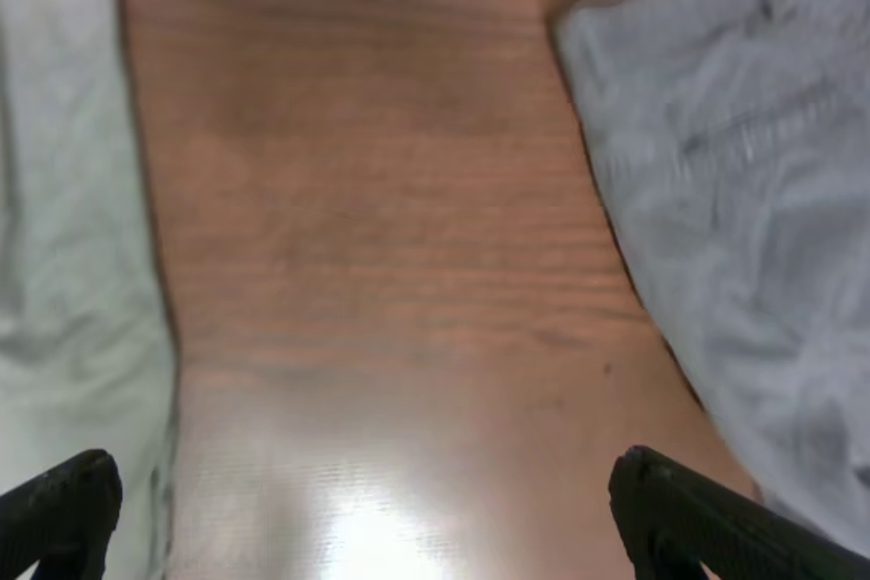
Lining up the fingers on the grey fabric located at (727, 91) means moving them 232 mm to the right and 41 mm up.
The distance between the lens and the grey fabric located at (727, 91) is 337 mm.
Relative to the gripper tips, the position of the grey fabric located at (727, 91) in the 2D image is higher.
